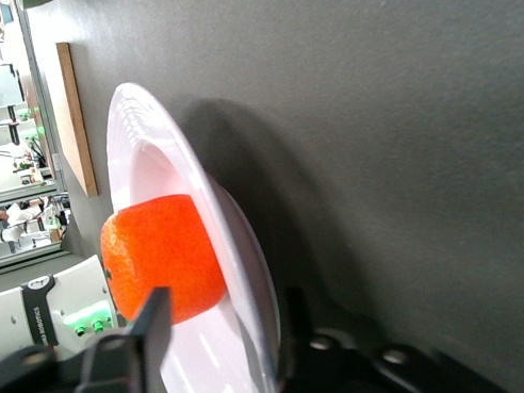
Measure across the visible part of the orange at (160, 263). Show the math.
True span ≈ 5.9 cm
Edges: (140, 204), (180, 322)
Span in pixels = √((180 - 140)² + (322 - 204)²) = 125 px
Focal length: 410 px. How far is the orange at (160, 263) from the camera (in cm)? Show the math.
Distance from the camera = focal length · true span / span in pixels = 410 · 5.9 / 125 = 19.4 cm
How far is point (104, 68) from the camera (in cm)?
39.0
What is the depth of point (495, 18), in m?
0.078
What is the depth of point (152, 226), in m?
0.192
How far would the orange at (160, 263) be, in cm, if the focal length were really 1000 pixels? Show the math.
Distance from the camera = focal length · true span / span in pixels = 1000 · 5.9 / 125 = 47.2 cm
